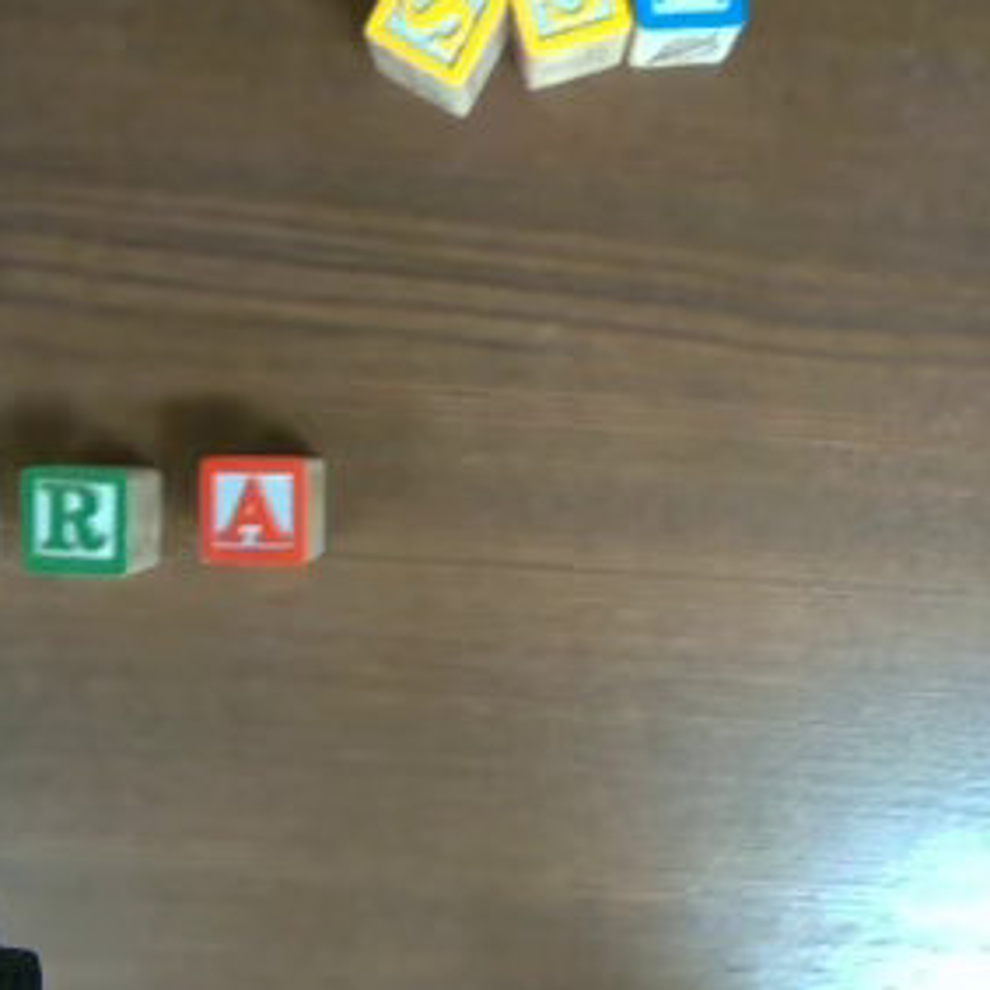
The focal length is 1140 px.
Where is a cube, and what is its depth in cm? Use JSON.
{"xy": [89, 501], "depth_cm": 32.2}
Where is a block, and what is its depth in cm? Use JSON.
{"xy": [439, 19], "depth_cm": 31.2}
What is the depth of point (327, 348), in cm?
35.0
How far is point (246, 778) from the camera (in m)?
0.364
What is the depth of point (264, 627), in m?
0.359
